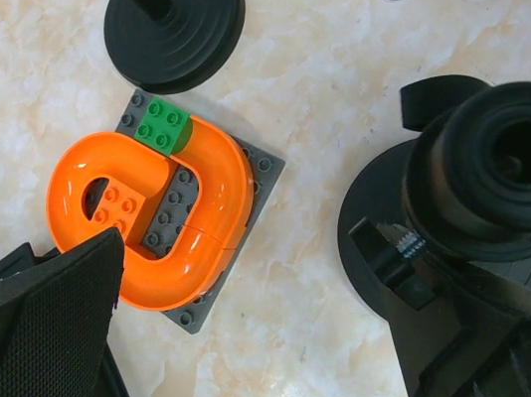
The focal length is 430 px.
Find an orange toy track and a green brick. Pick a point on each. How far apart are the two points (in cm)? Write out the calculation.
Orange toy track: at (163, 283), depth ≈ 27.2 cm
Green brick: at (163, 132), depth ≈ 28.2 cm
Offset across the image ≈ 9.7 cm
Depth offset = 28.2 − 27.2 = 1.0 cm
Straight-line distance = √(offset across the image² + depth offset²) = √(9.7² + 1.0²) = 9.8 cm
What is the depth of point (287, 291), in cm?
27.0
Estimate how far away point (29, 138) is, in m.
0.361
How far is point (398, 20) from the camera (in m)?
0.269
